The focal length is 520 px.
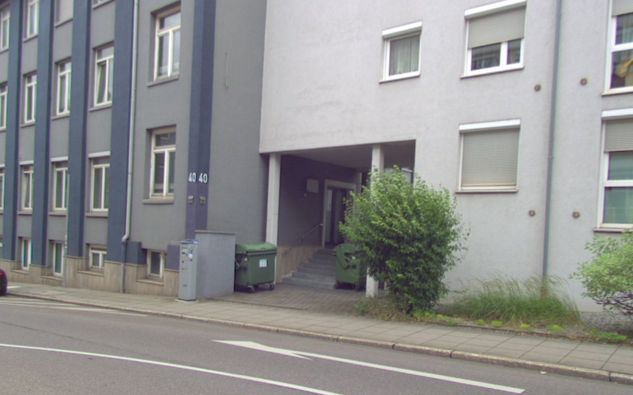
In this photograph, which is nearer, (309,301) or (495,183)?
(495,183)

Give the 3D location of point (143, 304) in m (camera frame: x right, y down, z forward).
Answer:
(-4.75, 2.86, 13.77)

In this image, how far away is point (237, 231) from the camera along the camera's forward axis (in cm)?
1627

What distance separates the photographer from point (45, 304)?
47.7ft

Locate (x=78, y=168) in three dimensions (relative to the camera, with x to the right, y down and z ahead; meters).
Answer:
(-8.96, -1.05, 18.94)

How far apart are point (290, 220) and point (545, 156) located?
8937mm

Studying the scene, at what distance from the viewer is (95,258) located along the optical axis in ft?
61.9

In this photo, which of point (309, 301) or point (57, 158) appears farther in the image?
point (57, 158)

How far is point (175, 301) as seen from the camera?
13904mm

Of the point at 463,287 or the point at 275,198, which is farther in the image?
the point at 275,198

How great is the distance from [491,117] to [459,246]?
3048mm

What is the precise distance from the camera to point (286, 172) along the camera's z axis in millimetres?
18271

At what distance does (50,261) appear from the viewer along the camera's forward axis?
20444mm

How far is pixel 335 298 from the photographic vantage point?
47.4ft

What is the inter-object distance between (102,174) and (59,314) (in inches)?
335

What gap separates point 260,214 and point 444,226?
7.49 meters

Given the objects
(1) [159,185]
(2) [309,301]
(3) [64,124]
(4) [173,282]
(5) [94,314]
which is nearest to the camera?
(5) [94,314]

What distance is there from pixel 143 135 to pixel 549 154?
467 inches

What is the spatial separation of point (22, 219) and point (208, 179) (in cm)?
1201

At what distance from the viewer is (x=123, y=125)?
17.3 metres

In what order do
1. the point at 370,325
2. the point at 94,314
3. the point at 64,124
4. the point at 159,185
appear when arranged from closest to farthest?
the point at 370,325 → the point at 94,314 → the point at 159,185 → the point at 64,124

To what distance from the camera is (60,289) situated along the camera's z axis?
61.0 ft

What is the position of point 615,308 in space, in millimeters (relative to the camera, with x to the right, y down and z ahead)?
(5992, 2184, 10851)
